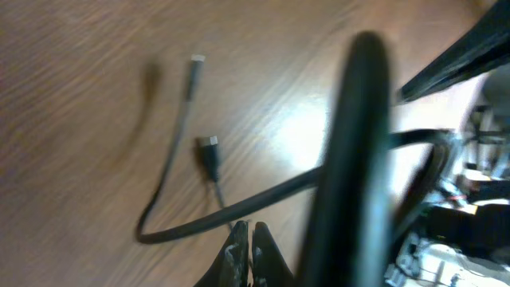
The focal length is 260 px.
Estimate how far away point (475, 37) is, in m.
0.104
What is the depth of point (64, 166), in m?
0.234
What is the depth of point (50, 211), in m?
0.229
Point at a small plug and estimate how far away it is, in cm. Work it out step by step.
Location: (209, 155)
Opposite edges: (207, 137), (212, 181)
Span in pixels = sqrt((212 - 207)^2 + (181 - 137)^2) = 44 px
Actual span: about 5.1 cm
Distance from the camera = focal length * actual span / span in pixels = 260 * 5.1 / 44 = 30.1 cm
